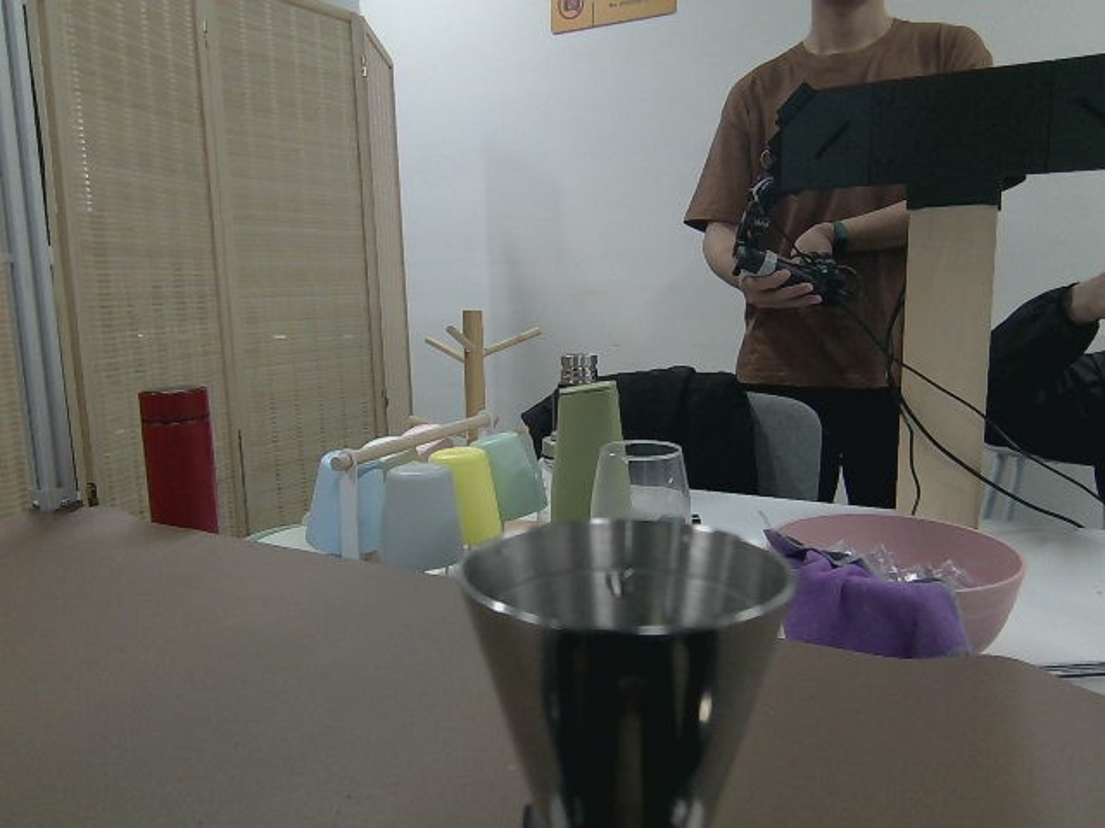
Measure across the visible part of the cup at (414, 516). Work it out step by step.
Real size ≈ 6.4 cm
Edge pixels: (384, 516), (458, 516)
Size in pixels = 458 − 384 = 74 px
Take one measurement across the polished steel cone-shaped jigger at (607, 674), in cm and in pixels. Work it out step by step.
Real size ≈ 6.8 cm
Edge pixels: (492, 674), (762, 674)
Size in pixels = 762 − 492 = 270 px
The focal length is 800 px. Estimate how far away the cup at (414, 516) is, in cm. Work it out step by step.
Distance = focal length × real size / size in pixels = 800 × 6.4 / 74 = 69.2 cm
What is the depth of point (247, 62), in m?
1.64
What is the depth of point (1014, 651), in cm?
68.0
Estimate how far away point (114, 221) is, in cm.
136.4
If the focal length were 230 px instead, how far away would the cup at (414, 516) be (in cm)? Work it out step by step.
Distance = focal length × real size / size in pixels = 230 × 6.4 / 74 = 19.9 cm
